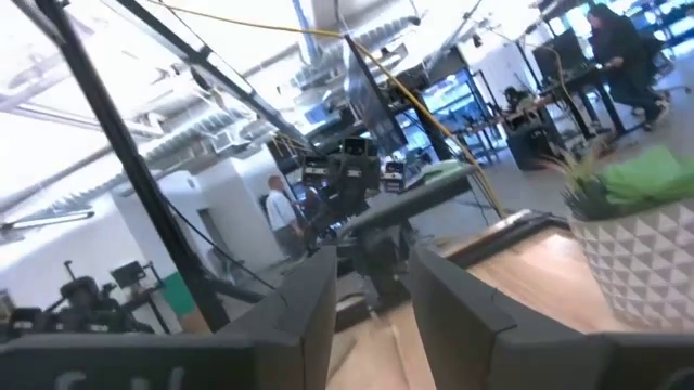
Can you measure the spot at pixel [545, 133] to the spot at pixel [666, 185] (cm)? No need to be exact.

494

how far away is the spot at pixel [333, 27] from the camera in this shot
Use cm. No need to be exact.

459

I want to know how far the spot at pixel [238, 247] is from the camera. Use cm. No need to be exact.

528

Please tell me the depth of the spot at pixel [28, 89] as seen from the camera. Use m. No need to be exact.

3.33

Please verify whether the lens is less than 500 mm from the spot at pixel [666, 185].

yes

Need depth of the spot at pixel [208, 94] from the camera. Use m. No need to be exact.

4.78

